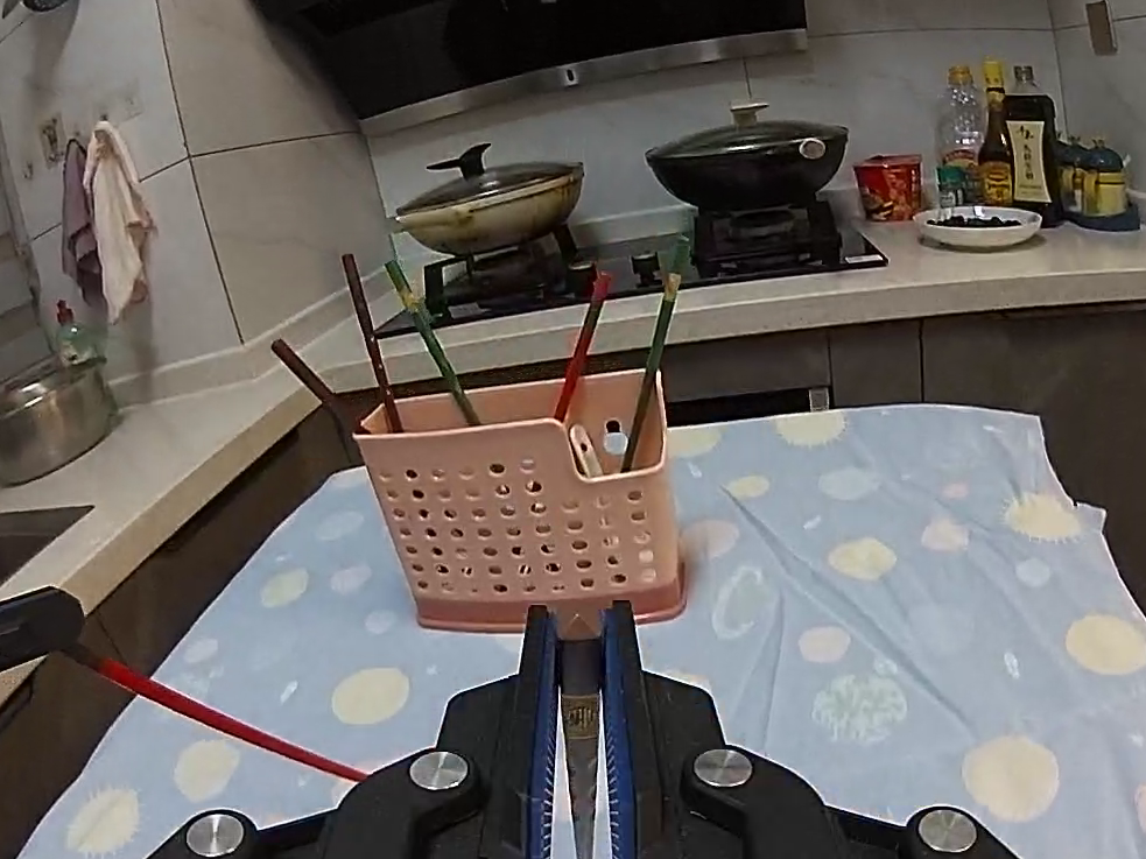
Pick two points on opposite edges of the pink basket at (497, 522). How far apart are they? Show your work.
Real size ≈ 18.0 cm
Edge pixels: (387, 524), (670, 492)
Apparent size = √((670 - 387)² + (524 - 492)²) = 285 px
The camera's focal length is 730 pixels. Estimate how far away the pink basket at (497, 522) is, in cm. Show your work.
Distance from the camera = focal length × real size / apparent size = 730 × 18.0 / 285 = 46.1 cm
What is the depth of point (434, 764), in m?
0.078
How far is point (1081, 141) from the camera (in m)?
0.947
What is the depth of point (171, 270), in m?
0.961
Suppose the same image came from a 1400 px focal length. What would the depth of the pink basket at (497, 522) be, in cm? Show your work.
Distance from the camera = focal length × real size / apparent size = 1400 × 18.0 / 285 = 88.4 cm
